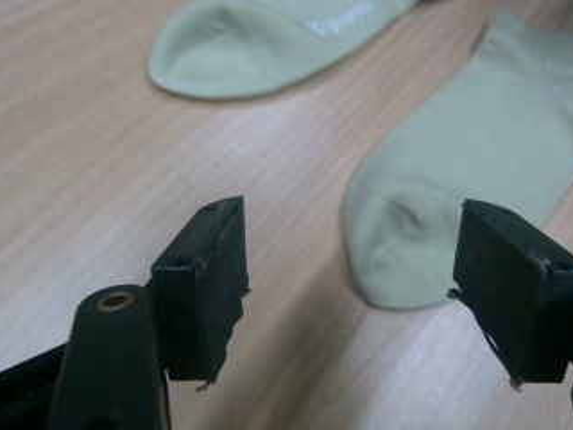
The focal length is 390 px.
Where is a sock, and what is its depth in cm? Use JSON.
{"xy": [496, 144], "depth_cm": 18.1}
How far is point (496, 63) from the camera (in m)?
0.201
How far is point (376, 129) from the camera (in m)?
0.178
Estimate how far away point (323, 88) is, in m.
0.183
